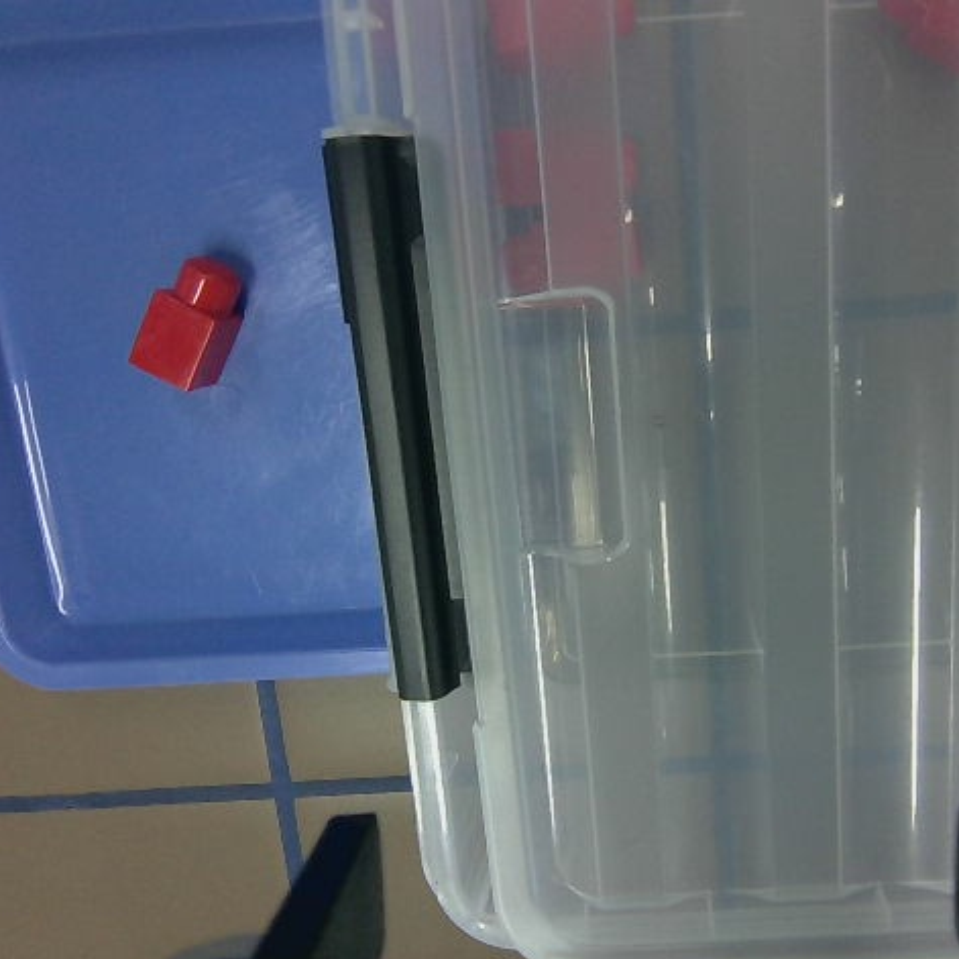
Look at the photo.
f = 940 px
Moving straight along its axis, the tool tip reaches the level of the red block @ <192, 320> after 276 mm.
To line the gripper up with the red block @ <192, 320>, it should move 193 mm to the left and 104 mm up.
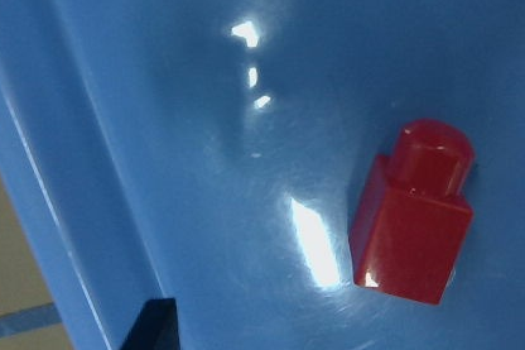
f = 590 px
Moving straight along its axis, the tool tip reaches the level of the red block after 33 mm.
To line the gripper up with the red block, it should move 22 mm to the right and 16 mm up.
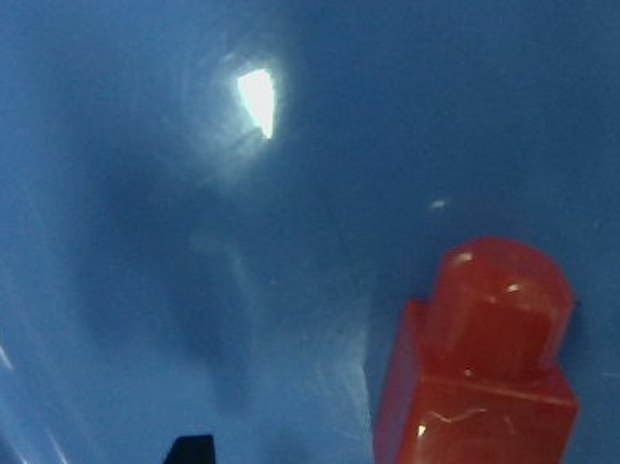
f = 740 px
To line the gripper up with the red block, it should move 6 mm to the right and 20 mm up.
